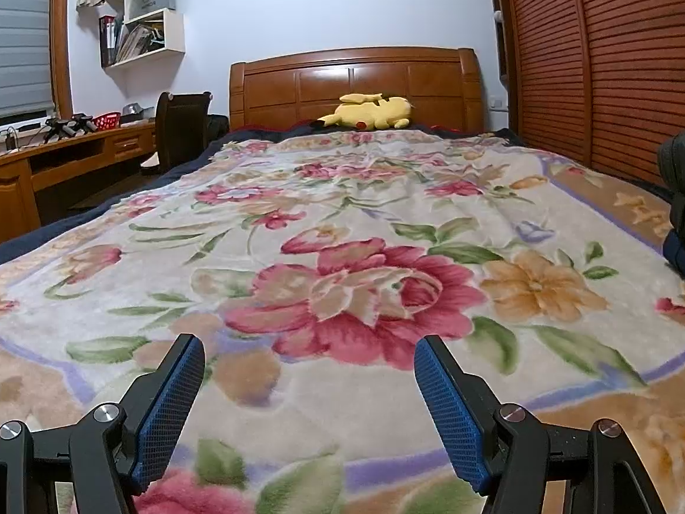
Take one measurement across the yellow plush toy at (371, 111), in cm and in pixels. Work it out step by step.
True size ≈ 36.8 cm
Edge pixels: (333, 110), (412, 113)
Size in pixels = √((412 - 333)² + (113 - 110)²) = 79 px
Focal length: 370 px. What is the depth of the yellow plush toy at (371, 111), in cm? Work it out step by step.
Distance = focal length × true size / size in pixels = 370 × 36.8 / 79 = 172.4 cm
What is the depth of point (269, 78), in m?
1.851
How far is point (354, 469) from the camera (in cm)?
10.8
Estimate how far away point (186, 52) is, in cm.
195.0
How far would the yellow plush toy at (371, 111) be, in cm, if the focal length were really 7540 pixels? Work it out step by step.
Distance = focal length × true size / size in pixels = 7540 × 36.8 / 79 = 3512.3 cm
